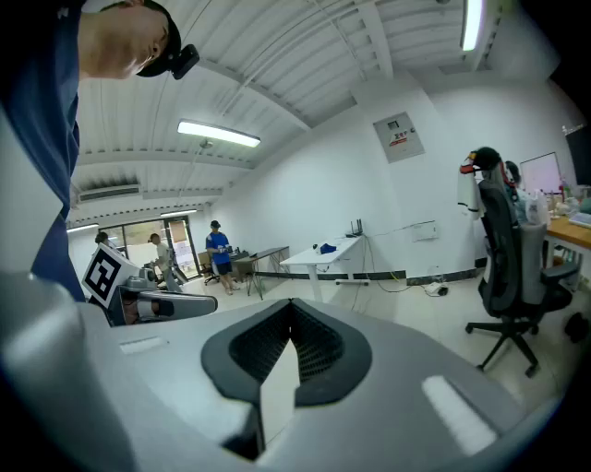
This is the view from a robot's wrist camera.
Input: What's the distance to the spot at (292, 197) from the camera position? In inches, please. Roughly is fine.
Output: 102 inches
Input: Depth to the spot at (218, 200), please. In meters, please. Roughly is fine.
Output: 4.65 meters
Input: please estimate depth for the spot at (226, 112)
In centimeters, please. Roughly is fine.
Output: 153 centimeters
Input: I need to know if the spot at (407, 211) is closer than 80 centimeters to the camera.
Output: Nope
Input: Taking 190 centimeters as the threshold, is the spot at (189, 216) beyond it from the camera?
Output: Yep
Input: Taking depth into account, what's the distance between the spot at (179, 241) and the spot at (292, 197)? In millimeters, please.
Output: 4695 millimeters
